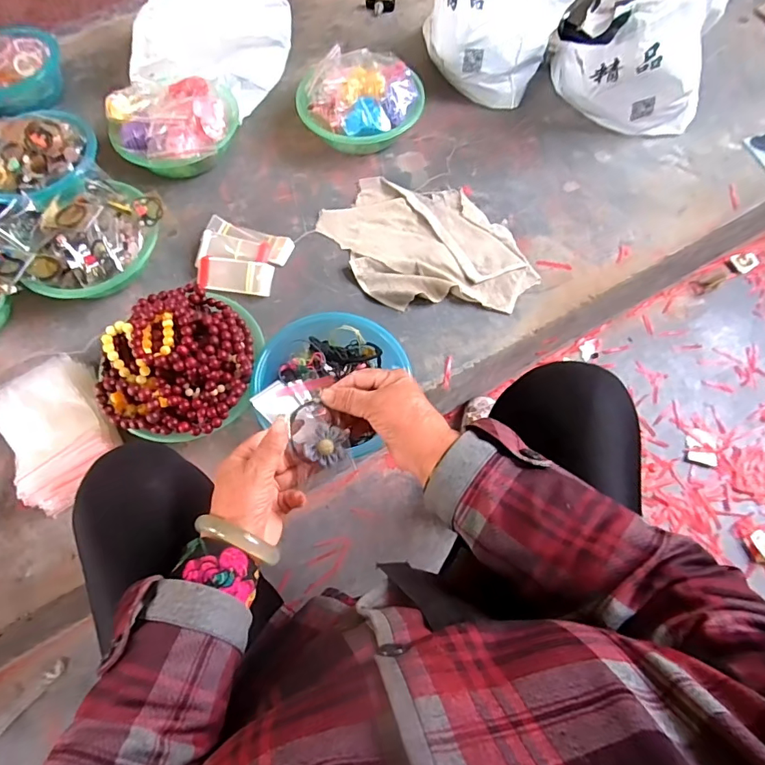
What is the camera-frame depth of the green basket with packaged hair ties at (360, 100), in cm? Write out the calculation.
Edge pixels: (295, 98), (425, 98)
Real span parallel to the image plane ≈ 25.3 cm
Span in pixels = 425 - 295 = 130 px
Focal length ≈ 470 px
Depth = focal length × real span / span in pixels = 470 × 25.3 / 130 = 91.5 cm
